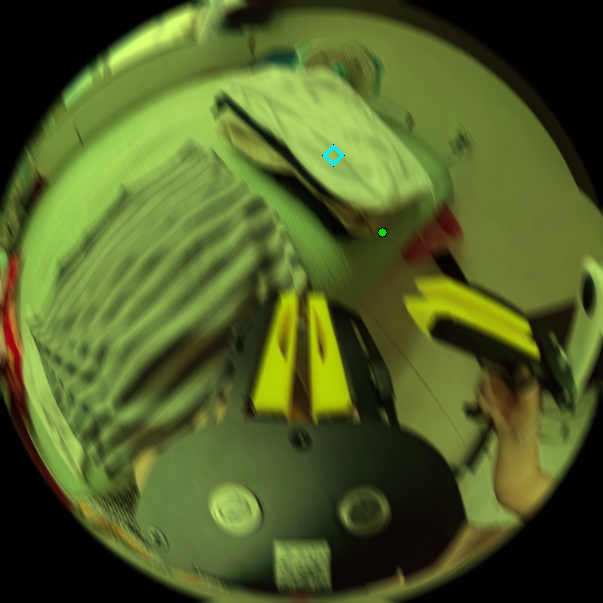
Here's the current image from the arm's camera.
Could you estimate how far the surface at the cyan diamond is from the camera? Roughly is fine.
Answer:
Approx. 0.19 m
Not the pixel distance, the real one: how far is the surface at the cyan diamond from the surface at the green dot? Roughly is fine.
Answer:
Approx. 0.23 m
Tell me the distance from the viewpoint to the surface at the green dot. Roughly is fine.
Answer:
Approx. 0.37 m
